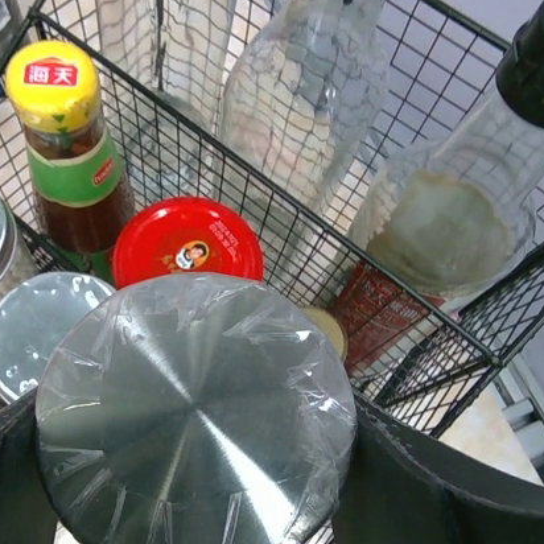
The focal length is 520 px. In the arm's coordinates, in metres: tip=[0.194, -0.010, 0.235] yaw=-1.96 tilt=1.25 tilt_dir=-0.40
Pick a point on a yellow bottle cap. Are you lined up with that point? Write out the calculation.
Yellow bottle cap: pixel (50, 77)
Going straight down, the gripper lands at: (198, 386)
Gap right in the image ≈ -0.053 m
Gap up in the image ≈ 0.110 m
Image right, in the arm's axes = (cos(yaw), sin(yaw)) = (cos(-1.96), sin(-1.96)) = (-0.379, -0.925)
Image up, in the arm's axes = (-sin(yaw), cos(yaw)) = (0.925, -0.379)
Move = gap right × image right + gap up × image up = -0.053 × (-0.379, -0.925) + 0.110 × (0.925, -0.379) = (0.122, 0.007) m
New position = tip + move = (0.194, -0.010) + (0.122, 0.007) = (0.316, -0.003) m
Length of the move = √(0.122² + 0.007²) = 0.122 m
Lined up (within 0.02 m)? 0.122 ≥ 0.02, so no
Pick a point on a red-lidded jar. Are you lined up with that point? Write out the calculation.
Red-lidded jar: pixel (182, 233)
Going straight down, the gripper lands at: (198, 386)
Gap right in the image ≈ -0.006 m
Gap up in the image ≈ 0.082 m
Image right, in the arm's axes = (cos(yaw), sin(yaw)) = (cos(-1.96), sin(-1.96)) = (-0.379, -0.925)
Image up, in the arm's axes = (-sin(yaw), cos(yaw)) = (0.925, -0.379)
Move = gap right × image right + gap up × image up = -0.006 × (-0.379, -0.925) + 0.082 × (0.925, -0.379) = (0.078, -0.026) m
New position = tip + move = (0.194, -0.010) + (0.078, -0.026) = (0.272, -0.036) m
Length of the move = √(0.078² + (-0.026)²) = 0.082 m
Lined up (within 0.02 m)? 0.082 ≥ 0.02, so no
